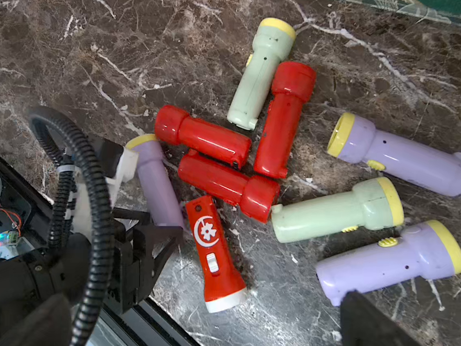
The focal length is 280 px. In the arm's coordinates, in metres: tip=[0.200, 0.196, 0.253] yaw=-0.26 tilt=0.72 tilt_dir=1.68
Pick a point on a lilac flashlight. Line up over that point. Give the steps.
Lilac flashlight: pixel (425, 253)
Going straight down, the gripper lands at: (268, 239)
Error right in the image ≈ 0.140 m
Error up in the image ≈ -0.003 m
Image right, in the arm's axes = (cos(yaw), sin(yaw)) = (cos(-0.26), sin(-0.26)) = (0.966, -0.257)
Image up, in the arm's axes = (-sin(yaw), cos(yaw)) = (0.257, 0.966)
Move = error right × image right + error up × image up = 0.140 × (0.966, -0.257) + (-0.003) × (0.257, 0.966) = (0.134, -0.039) m
Goal = tip + move = (0.200, 0.196) + (0.134, -0.039) = (0.334, 0.157) m
Distance to move = √(0.134² + (-0.039)²) = 0.140 m
Lined up before the move (within 0.02 m)? 0.140 ≥ 0.02, so no
